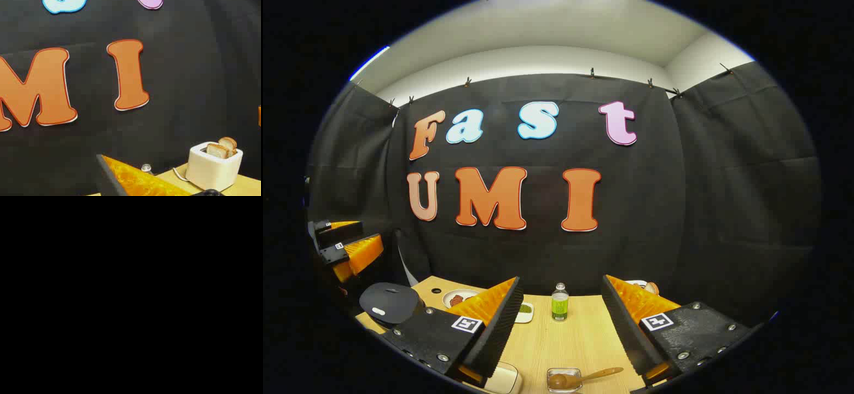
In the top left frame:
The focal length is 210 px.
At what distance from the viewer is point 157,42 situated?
0.83 meters

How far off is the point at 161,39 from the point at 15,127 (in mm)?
688

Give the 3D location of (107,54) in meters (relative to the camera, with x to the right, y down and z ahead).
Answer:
(-0.083, -0.183, 0.770)

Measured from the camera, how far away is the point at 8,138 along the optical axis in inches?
25.21

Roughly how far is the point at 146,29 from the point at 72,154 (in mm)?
635

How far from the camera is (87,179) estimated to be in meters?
0.80

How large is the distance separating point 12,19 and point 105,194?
75.0cm

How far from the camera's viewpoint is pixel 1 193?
65.4 cm

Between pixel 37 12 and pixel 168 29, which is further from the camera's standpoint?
pixel 168 29

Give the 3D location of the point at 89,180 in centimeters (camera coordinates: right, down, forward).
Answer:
(-13.7, 39.3, 80.2)

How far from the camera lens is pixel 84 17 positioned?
28.41 inches

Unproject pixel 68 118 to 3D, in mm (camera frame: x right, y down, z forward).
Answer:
(-222, 85, 725)

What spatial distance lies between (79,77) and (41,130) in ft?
0.85

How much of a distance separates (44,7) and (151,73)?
51.1cm

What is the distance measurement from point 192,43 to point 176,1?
22.2 cm

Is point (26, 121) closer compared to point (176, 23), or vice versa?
point (26, 121)

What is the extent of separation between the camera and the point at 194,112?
873 mm

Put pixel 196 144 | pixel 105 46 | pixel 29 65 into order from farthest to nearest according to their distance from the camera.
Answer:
pixel 196 144
pixel 105 46
pixel 29 65

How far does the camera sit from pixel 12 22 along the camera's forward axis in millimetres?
612

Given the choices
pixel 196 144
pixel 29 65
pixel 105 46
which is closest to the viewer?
pixel 29 65

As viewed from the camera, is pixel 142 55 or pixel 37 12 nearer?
pixel 37 12

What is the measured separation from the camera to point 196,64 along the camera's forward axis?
862 millimetres

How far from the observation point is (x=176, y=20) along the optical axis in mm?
839
